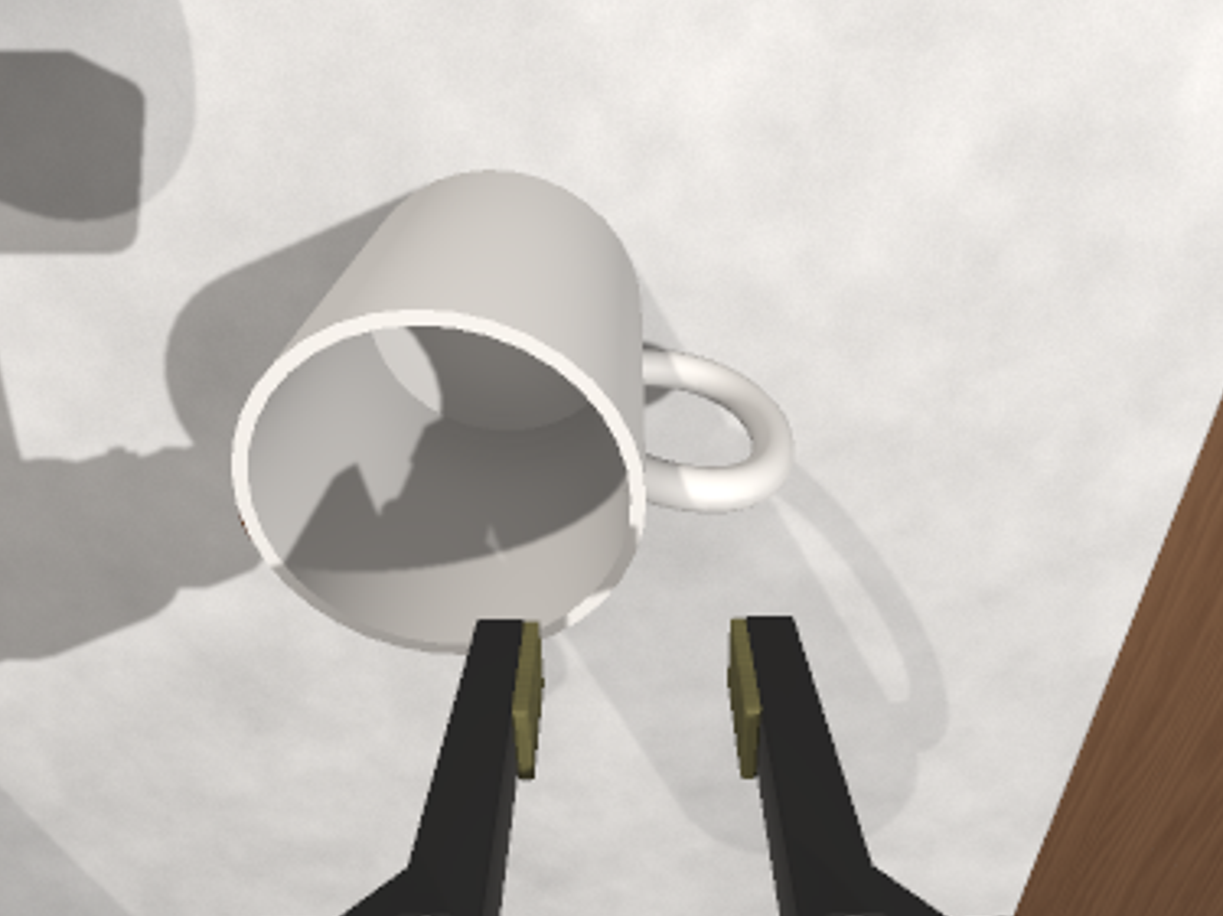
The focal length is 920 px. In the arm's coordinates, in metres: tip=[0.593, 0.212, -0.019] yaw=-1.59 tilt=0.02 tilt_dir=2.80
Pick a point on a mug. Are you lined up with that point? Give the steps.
Mug: at (477, 431)
Where the gripper would land: (634, 508)
Offset right in the picture ≈ -0.047 m
Offset up in the picture ≈ -0.034 m, ignoring height (the point only appears above the landing spot because of the viewpoint)
Picture right, in the arm's axes = (cos(yaw), sin(yaw)) = (cos(-1.59), sin(-1.59)) = (-0.019, -1.000)
Picture up, in the arm's axes = (-sin(yaw), cos(yaw)) = (1.000, -0.019)
Move = offset right * picture right + offset up * picture up = -0.047 * (-0.019, -1.000) + (-0.034) * (1.000, -0.019) = (-0.033, 0.048) m
Target = tip + move = (0.593, 0.212) + (-0.033, 0.048) = (0.560, 0.260) m
Distance to move = sqrt((-0.033)^2 + 0.048^2) = 0.058 m
Lined up (within 0.02 m)? 0.058 >= 0.02, so no
